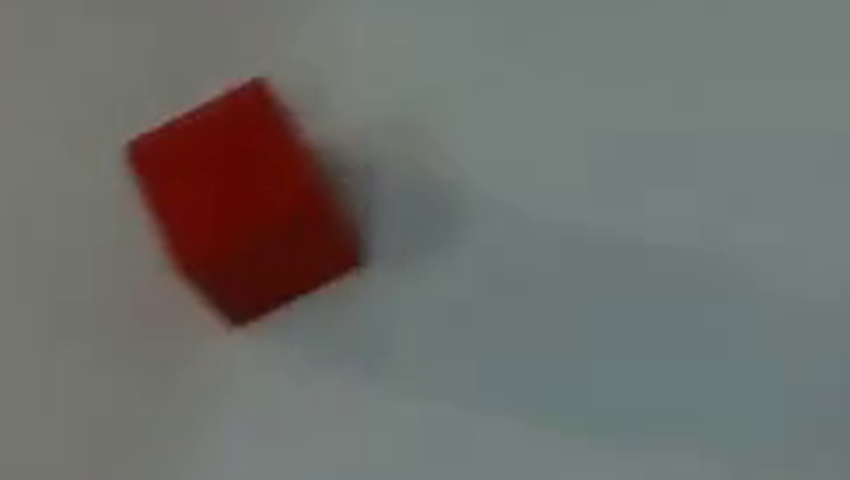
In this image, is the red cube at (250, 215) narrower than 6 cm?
yep
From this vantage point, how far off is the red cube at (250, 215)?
0.378 m
